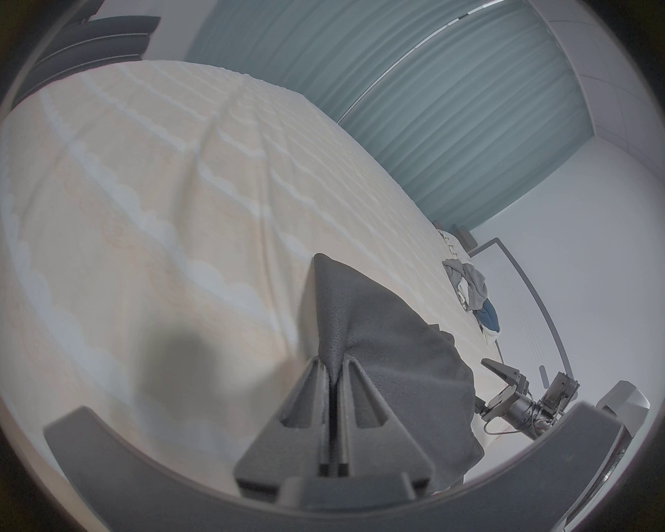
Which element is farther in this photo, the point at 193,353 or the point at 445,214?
the point at 445,214

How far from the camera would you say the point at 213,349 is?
2.98 inches

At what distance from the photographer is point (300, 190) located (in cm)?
21.0

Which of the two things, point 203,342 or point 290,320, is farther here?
point 290,320

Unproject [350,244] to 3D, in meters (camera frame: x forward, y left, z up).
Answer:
(0.226, -0.025, 0.028)

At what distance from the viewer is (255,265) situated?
11.9cm

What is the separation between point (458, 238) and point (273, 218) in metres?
2.042

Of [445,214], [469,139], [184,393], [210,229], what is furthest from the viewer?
[445,214]

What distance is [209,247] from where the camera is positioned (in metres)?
0.101

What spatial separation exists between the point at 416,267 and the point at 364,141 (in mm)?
1316

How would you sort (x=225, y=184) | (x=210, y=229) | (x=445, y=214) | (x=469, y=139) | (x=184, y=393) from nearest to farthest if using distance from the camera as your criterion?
(x=184, y=393) → (x=210, y=229) → (x=225, y=184) → (x=469, y=139) → (x=445, y=214)

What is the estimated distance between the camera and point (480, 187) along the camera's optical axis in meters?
1.314

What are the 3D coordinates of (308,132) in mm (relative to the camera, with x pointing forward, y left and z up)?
(382, 57, 332)

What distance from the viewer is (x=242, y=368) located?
0.080 metres

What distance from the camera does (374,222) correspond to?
331mm

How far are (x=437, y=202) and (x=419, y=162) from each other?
1.464 feet

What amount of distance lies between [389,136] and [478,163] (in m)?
0.848

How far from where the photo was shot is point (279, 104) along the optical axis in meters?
0.388

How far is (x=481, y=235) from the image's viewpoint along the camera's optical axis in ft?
4.965

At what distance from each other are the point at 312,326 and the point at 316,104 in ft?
5.240

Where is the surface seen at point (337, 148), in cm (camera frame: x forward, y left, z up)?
(49.0, -2.1, 36.3)

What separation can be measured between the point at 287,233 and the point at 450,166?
1753 mm

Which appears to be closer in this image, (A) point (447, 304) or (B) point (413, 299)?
(B) point (413, 299)
